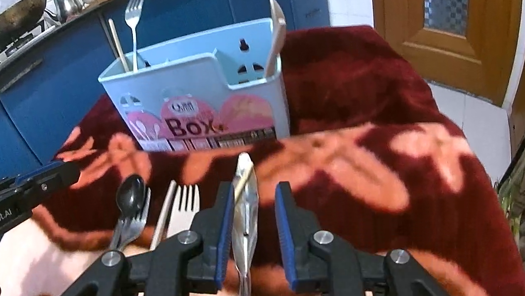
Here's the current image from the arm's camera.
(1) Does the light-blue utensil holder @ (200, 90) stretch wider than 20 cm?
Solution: No.
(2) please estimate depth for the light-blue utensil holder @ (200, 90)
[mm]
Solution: Approximately 225 mm.
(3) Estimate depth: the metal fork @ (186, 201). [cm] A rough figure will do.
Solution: Approximately 21 cm.
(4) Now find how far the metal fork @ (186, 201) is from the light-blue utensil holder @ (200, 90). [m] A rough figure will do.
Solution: Approximately 0.10 m.
